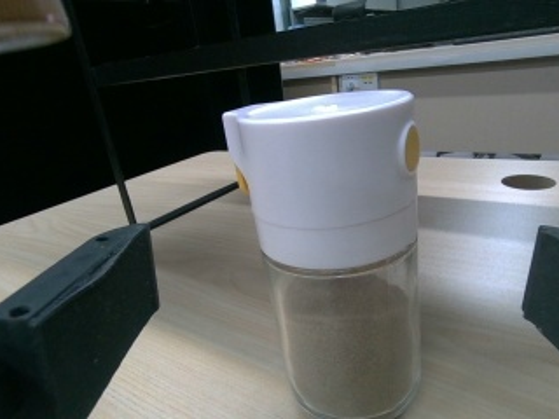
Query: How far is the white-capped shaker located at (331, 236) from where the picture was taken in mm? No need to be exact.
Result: The z-distance from the camera to the white-capped shaker located at (331, 236) is 121 mm.
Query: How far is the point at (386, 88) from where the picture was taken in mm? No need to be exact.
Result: The z-distance from the camera to the point at (386, 88) is 1650 mm.
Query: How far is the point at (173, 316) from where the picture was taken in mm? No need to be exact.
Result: The z-distance from the camera to the point at (173, 316) is 259 mm.
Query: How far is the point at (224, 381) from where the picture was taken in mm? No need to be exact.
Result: The z-distance from the camera to the point at (224, 381) is 197 mm.
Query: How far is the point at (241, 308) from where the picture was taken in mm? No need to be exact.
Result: The z-distance from the camera to the point at (241, 308) is 256 mm.
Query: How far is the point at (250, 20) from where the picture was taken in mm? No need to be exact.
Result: The z-distance from the camera to the point at (250, 20) is 1480 mm.
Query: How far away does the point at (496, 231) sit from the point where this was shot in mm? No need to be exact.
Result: The depth of the point at (496, 231) is 297 mm.
